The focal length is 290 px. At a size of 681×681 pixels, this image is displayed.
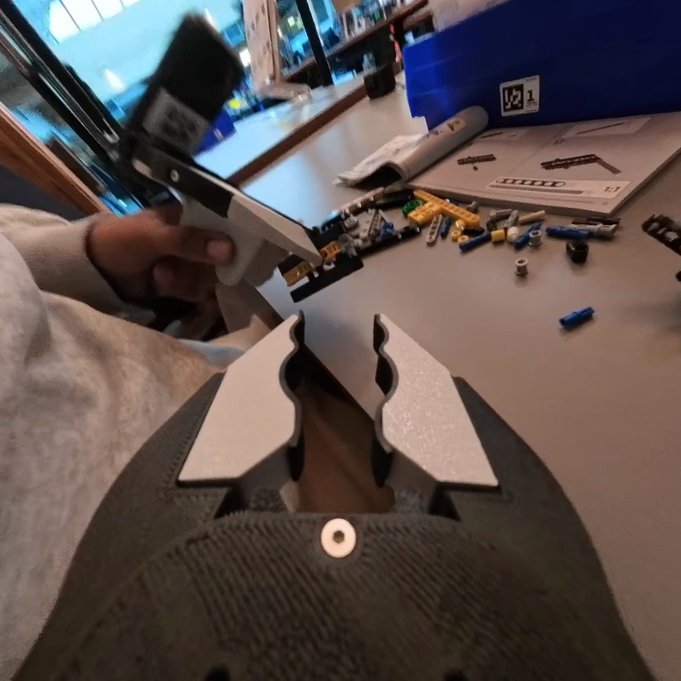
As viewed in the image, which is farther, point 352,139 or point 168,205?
point 352,139

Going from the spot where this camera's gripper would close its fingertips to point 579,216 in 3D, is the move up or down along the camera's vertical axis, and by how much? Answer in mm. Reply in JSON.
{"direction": "up", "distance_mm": 70}

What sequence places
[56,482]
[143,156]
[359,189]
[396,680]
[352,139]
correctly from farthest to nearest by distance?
[352,139]
[359,189]
[143,156]
[56,482]
[396,680]

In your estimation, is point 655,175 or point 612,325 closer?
point 612,325

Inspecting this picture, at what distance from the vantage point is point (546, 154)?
0.820ft

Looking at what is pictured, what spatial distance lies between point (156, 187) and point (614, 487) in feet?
1.114

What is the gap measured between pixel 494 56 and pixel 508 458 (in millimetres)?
389

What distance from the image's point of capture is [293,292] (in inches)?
7.75

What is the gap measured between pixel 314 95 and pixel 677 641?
5.109ft

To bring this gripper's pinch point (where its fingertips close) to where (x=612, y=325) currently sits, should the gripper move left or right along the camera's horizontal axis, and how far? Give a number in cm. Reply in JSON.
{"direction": "right", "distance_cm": 13.3}

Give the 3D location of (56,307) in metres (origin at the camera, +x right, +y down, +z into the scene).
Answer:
(-0.176, -0.021, 0.177)

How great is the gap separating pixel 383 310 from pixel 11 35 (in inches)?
41.35

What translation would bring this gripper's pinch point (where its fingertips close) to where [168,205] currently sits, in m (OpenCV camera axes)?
(-0.135, -0.091, 0.071)

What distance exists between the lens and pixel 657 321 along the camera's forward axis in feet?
0.436

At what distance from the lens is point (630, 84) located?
22.7 centimetres

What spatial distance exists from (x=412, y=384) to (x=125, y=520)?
75 millimetres

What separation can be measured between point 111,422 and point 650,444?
0.242 m

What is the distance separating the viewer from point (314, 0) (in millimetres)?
4075

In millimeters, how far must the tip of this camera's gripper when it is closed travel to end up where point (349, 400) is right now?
64

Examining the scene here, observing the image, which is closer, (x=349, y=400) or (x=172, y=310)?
(x=349, y=400)

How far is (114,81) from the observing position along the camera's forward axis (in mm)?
4105

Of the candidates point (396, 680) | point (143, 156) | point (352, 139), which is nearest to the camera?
point (396, 680)

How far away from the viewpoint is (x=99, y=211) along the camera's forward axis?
1.504m

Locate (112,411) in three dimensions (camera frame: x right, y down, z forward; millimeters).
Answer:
(-124, 39, 155)

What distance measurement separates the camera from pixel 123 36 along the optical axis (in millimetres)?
3954

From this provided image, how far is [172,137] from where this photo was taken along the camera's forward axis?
0.219 meters

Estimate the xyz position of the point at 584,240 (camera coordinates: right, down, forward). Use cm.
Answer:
(15.4, -6.3, 18.0)
